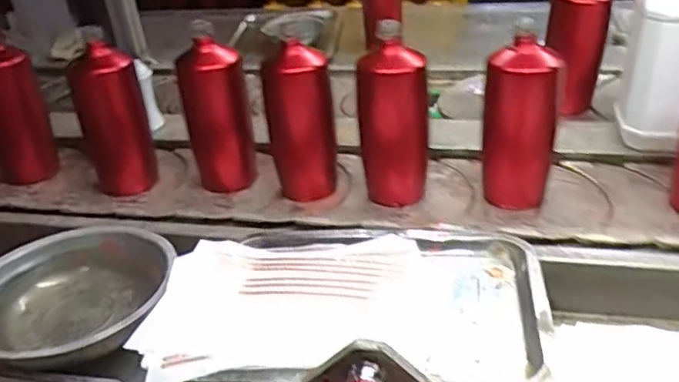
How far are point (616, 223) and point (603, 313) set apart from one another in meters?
0.101

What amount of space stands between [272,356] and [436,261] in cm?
18.8

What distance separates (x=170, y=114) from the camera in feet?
3.216

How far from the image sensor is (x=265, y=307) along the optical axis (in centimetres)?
54.9

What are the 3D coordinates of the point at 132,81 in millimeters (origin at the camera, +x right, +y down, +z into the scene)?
(-265, -141, 781)

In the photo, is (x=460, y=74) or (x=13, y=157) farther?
(x=460, y=74)

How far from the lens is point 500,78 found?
0.646 metres

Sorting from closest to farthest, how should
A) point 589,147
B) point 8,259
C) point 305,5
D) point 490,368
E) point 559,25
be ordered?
point 490,368 < point 8,259 < point 589,147 < point 559,25 < point 305,5

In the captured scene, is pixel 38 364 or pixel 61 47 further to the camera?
pixel 61 47

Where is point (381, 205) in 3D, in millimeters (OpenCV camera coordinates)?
(50, 17, 729)

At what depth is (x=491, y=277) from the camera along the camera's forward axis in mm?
564

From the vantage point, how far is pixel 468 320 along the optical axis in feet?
1.687

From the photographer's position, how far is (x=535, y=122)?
2.174 feet

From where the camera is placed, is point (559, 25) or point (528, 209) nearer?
point (528, 209)

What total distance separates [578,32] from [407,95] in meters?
0.330

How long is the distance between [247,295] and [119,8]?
2.949 feet

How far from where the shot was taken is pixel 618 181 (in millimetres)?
734

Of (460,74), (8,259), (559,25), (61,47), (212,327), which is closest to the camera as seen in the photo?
(212,327)

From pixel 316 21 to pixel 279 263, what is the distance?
0.832 metres

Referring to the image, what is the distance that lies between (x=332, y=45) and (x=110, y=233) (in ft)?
2.579

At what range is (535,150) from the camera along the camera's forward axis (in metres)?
0.679

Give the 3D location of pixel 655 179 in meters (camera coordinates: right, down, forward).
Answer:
(0.382, -0.014, 0.737)

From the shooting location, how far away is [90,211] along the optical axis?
78.6 cm
